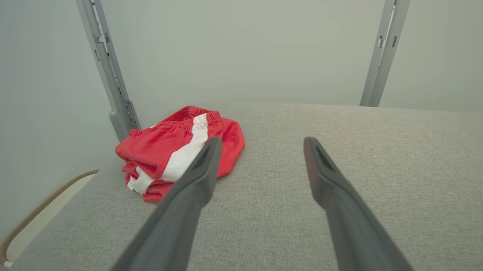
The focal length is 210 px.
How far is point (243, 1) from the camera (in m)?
0.664
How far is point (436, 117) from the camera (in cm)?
43.9
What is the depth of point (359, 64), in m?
0.726
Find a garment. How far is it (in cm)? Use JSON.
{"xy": [160, 150], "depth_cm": 27.2}
